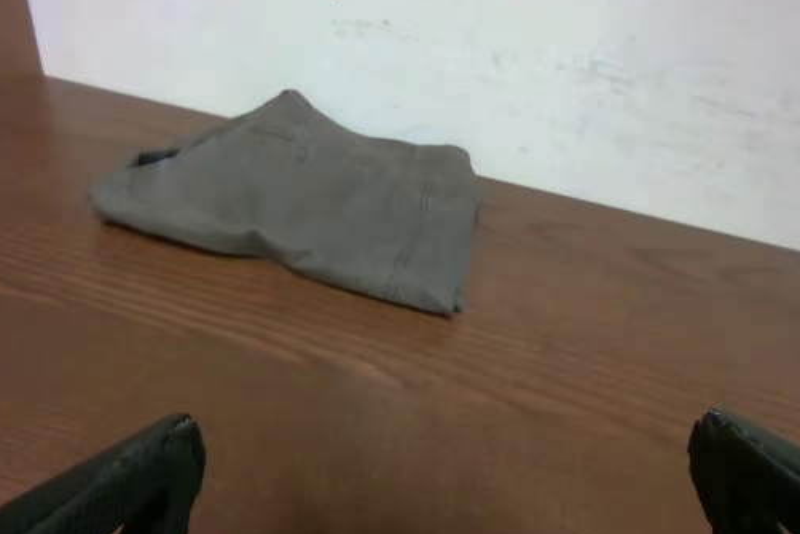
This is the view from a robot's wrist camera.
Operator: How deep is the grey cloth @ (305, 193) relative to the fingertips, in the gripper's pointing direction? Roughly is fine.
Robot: 0.34 m.
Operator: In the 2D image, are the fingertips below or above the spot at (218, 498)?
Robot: Above.
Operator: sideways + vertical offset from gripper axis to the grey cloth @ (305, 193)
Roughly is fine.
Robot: 0.12 m left and 0.07 m down.
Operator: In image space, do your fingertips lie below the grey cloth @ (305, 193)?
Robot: Yes.
